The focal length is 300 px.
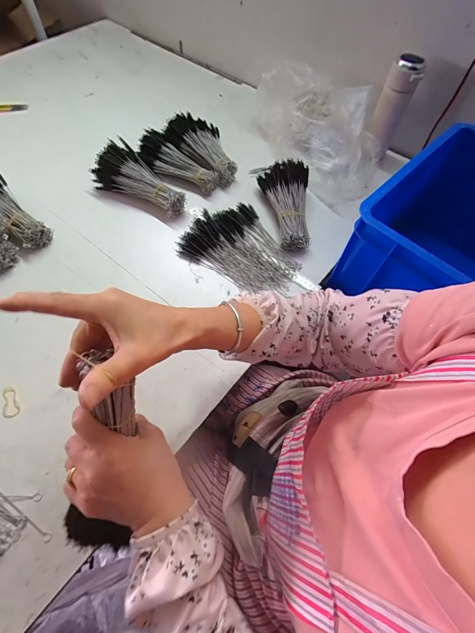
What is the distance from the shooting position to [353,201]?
2.286ft

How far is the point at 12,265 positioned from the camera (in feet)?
1.89

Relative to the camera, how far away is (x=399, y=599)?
166 millimetres

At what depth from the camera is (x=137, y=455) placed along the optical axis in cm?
27.0

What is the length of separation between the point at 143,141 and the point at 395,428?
752 mm

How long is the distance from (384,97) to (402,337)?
2.129 ft

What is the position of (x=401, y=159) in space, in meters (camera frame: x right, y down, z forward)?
(0.427, -0.410, 0.794)

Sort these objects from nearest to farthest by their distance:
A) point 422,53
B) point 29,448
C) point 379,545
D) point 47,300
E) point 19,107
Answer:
point 379,545 < point 47,300 < point 29,448 < point 422,53 < point 19,107

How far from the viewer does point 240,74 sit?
3.769ft

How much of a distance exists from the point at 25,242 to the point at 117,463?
0.51 m

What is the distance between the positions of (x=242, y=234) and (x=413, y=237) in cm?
45.2

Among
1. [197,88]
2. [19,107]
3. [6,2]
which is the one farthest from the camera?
[6,2]

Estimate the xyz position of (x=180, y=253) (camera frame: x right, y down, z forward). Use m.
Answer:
(-0.115, -0.127, 0.611)

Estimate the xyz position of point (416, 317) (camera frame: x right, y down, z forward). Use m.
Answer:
(0.159, 0.001, 0.270)

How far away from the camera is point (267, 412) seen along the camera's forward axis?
493mm

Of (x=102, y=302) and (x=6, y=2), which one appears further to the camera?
(x=6, y=2)

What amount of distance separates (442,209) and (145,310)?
75.3 cm

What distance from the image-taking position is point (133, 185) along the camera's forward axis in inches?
25.63

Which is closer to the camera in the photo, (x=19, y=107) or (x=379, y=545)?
(x=379, y=545)

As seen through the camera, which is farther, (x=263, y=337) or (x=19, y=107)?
(x=19, y=107)

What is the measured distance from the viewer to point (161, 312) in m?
0.27

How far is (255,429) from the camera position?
47.0 centimetres

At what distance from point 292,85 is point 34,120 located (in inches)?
26.84
